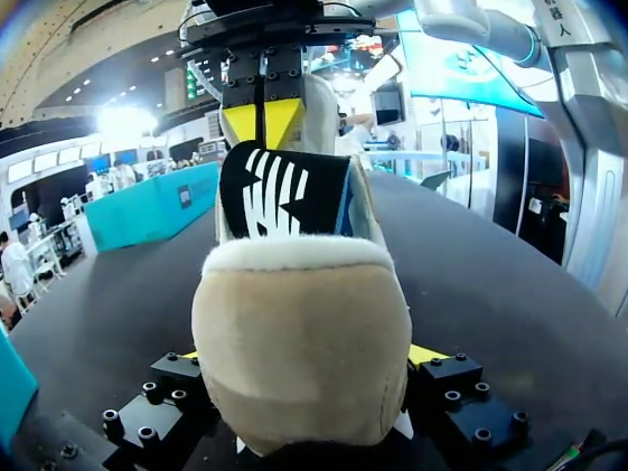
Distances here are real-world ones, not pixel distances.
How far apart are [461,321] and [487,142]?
312.1cm

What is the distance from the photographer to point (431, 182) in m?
1.019

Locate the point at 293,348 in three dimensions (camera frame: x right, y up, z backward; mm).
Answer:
(-4, -23, -45)

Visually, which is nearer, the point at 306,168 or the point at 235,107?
the point at 306,168

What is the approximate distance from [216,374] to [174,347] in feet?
0.536

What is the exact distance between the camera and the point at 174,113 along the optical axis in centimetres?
474.5

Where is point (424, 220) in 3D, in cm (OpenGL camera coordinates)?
(19.4, 2.8, -38.3)

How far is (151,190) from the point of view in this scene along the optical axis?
0.408 m

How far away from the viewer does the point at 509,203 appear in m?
1.406

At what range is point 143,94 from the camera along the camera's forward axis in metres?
4.036

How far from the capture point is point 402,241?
0.316m

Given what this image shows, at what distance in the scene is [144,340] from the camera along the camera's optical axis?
6.64 inches

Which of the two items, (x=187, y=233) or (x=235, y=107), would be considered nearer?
(x=235, y=107)

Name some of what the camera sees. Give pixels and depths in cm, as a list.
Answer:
- tongue [281, 191]: 8.7 cm

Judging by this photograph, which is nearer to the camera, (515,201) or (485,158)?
(515,201)

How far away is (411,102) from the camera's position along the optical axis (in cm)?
412.4

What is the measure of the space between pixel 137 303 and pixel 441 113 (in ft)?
5.438

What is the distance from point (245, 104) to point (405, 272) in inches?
8.59
